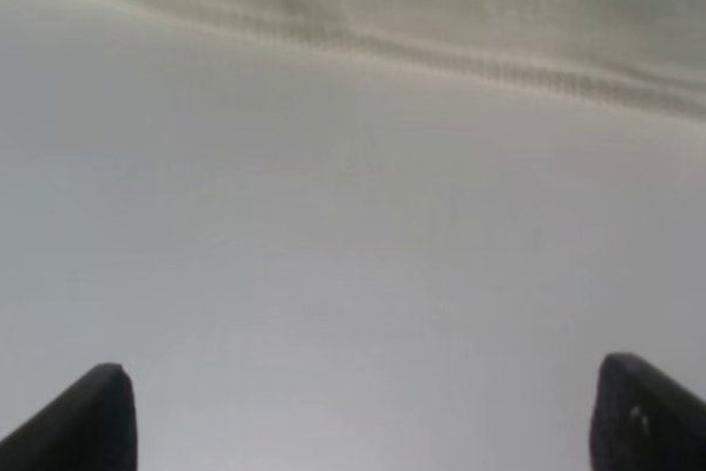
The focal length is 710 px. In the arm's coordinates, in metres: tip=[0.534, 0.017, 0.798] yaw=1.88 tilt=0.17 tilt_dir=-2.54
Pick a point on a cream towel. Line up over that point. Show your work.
Cream towel: at (592, 12)
Spot straight below the gripper: (358, 273)
Offset right in the picture: about 0.051 m
Offset up in the picture: about 0.064 m
Picture right, in the arm's axes = (cos(yaw), sin(yaw)) = (cos(1.88), sin(1.88)) = (-0.304, 0.953)
Picture up, in the arm's axes = (-sin(yaw), cos(yaw)) = (-0.953, -0.304)
Move = offset right * picture right + offset up * picture up = 0.051 * (-0.304, 0.953) + 0.064 * (-0.953, -0.304) = (-0.076, 0.029) m
Target = tip + move = (0.534, 0.017) + (-0.076, 0.029) = (0.458, 0.046) m
Length of the move = sqrt((-0.076)^2 + 0.029^2) = 0.081 m
Already lined up (within 0.02 m)? 0.081 >= 0.02, so no
